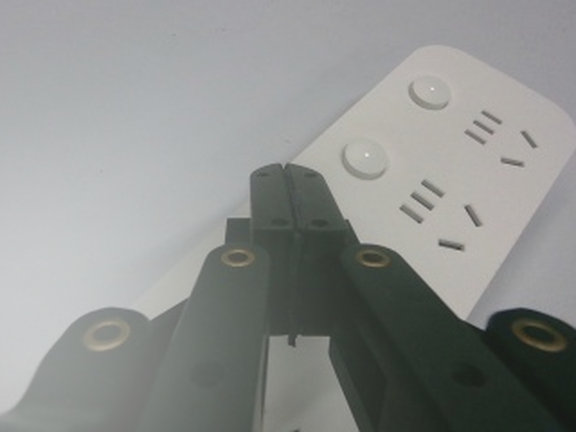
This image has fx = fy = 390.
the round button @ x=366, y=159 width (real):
1.5 centimetres
